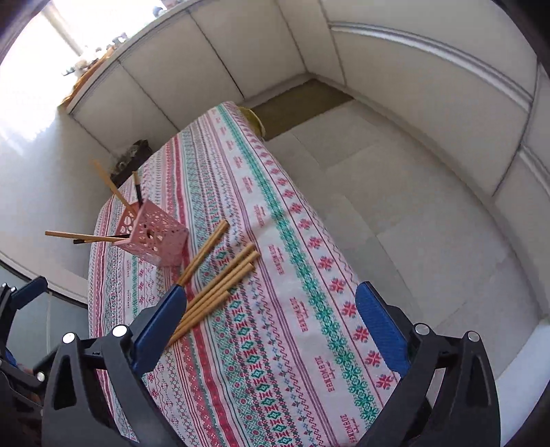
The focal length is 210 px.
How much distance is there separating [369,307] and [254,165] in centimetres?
30.7

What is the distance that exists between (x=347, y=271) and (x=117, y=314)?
0.432 m

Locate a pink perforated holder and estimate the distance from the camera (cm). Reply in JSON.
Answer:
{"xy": [154, 237], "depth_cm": 27.2}

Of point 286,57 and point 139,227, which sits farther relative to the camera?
point 286,57

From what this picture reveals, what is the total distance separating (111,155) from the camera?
0.914 metres

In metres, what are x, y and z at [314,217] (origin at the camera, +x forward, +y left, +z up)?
(0.264, -0.054, 0.013)

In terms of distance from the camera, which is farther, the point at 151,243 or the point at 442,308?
the point at 442,308

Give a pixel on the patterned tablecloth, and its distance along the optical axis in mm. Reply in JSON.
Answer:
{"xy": [275, 360], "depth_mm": 189}

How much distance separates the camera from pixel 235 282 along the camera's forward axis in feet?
0.832

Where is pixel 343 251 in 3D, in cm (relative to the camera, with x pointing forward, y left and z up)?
(53.8, -19.2, -6.3)

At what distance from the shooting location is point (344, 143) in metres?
0.709

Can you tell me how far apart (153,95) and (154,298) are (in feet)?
3.327

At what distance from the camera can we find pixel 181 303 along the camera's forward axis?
0.099 metres

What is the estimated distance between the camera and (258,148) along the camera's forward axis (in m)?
0.372

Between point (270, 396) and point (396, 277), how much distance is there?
422mm

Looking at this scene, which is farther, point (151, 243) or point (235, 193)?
point (235, 193)

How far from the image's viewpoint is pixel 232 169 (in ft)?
1.212

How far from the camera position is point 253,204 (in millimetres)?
303

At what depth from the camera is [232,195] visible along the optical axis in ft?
1.095
